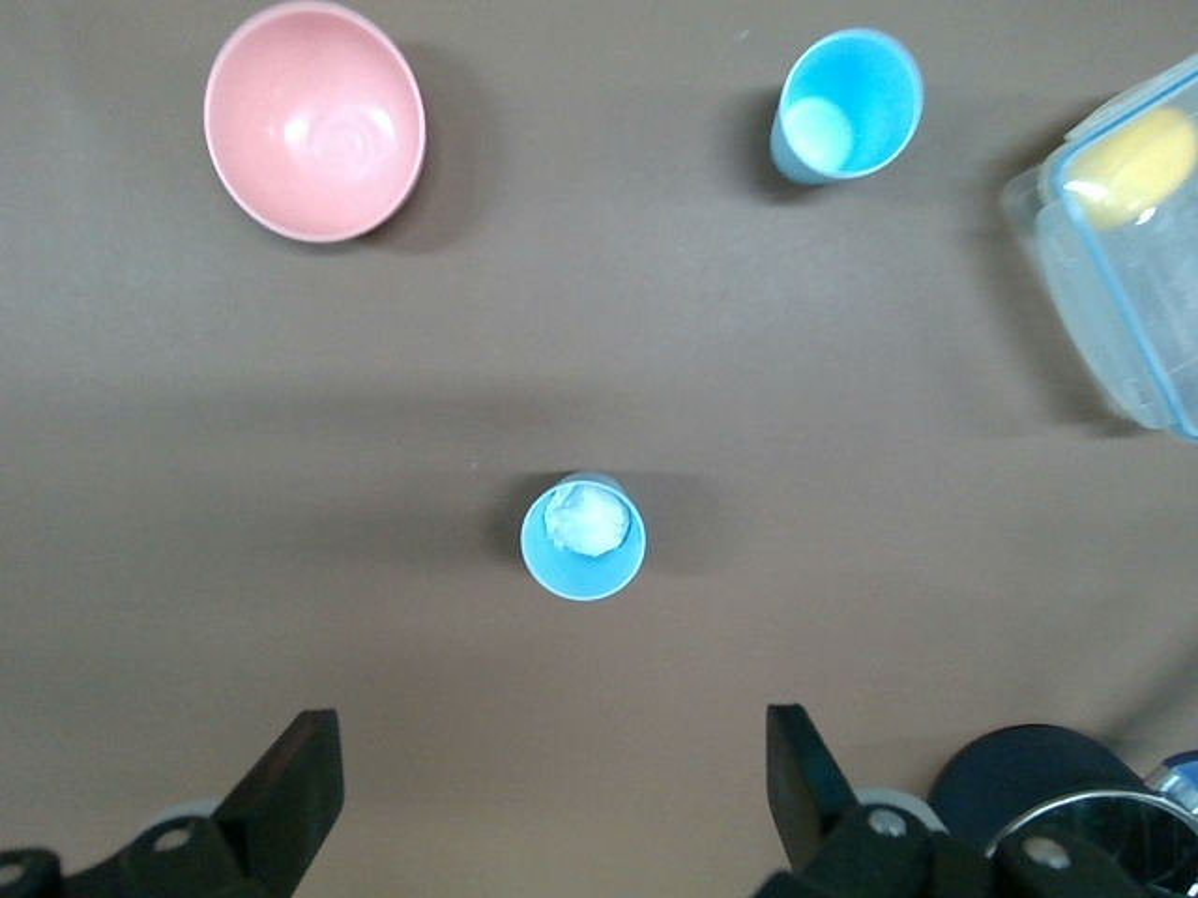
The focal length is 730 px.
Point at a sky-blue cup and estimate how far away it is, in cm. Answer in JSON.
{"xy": [581, 579], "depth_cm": 50.2}
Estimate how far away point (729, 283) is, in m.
0.493
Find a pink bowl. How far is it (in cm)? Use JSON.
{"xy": [313, 111], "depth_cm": 46.7}
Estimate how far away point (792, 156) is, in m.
0.429
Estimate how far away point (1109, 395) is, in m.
0.498
